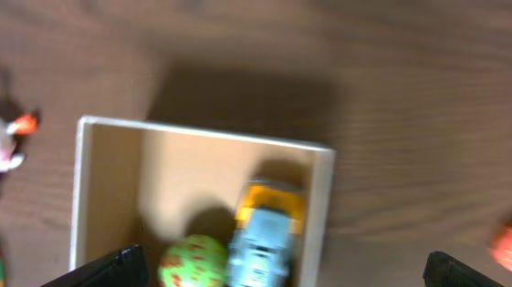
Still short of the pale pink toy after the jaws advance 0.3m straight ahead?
no
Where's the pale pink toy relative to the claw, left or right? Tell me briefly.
Confirmed: left.
